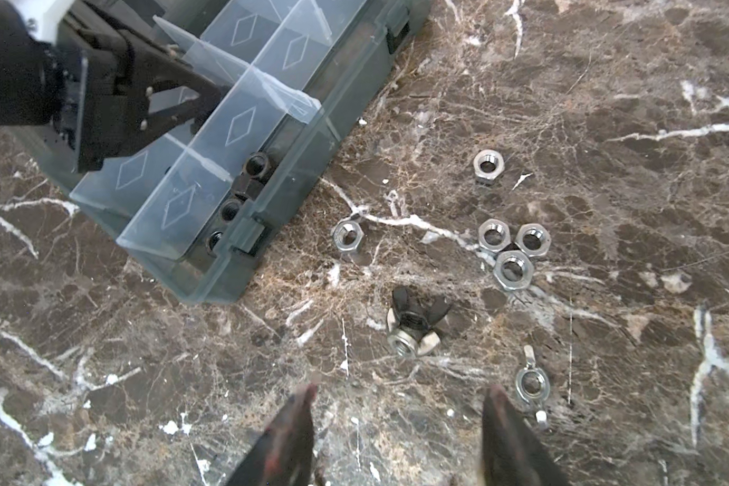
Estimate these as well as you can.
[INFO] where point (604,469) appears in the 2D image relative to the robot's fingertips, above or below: below
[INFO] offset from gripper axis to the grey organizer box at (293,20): 8.1 cm left, then 8.6 cm up
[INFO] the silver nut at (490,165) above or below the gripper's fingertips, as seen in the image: above
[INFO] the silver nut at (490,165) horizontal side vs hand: right
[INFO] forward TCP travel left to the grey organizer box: 24.1 cm
